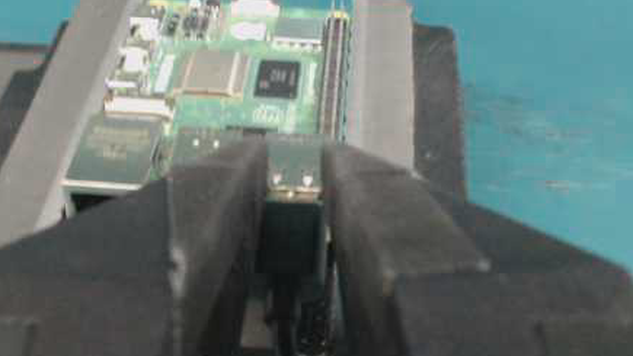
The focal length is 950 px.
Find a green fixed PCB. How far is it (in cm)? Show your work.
Position in the image: (211, 73)
Opposite edges: (104, 103), (342, 95)
Span in the image = sqrt((342 - 104)^2 + (103 - 95)^2) = 238 px
Real span ≈ 5.8 cm
Depth = focal length * real span / span in the image = 950 * 5.8 / 238 = 23.2 cm
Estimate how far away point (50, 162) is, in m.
0.212
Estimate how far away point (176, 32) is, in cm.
25.3
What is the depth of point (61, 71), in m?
0.237
